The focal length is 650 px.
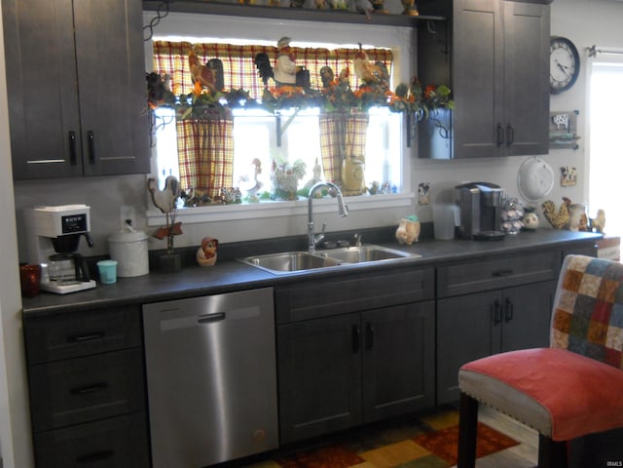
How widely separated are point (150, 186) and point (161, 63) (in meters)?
0.62

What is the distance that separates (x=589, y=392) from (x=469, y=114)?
194 centimetres

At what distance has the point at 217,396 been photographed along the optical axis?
2771mm

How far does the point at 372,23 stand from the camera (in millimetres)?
3664

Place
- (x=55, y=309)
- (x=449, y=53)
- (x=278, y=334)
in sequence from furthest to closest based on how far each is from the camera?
(x=449, y=53)
(x=278, y=334)
(x=55, y=309)

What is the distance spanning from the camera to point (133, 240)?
2.94m

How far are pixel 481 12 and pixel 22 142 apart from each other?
250 centimetres

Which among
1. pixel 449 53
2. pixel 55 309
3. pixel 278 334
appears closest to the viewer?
pixel 55 309

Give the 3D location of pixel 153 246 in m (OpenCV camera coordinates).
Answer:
(-0.78, 0.06, 3.19)

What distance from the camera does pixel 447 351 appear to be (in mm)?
3344

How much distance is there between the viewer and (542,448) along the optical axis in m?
2.23

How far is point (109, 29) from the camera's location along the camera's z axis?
272 cm

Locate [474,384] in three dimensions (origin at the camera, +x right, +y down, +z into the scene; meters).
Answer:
(0.60, 0.56, 2.40)

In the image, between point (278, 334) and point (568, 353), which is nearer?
point (568, 353)

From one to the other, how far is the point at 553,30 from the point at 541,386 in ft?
9.69

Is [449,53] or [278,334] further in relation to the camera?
[449,53]

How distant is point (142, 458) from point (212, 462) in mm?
313

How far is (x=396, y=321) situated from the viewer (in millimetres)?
3178

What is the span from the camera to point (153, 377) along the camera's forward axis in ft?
8.60

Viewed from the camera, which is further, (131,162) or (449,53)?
(449,53)

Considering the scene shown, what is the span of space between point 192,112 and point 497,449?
215cm

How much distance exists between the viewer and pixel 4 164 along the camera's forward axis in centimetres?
236

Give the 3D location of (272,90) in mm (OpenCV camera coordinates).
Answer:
(-203, -741, 3350)
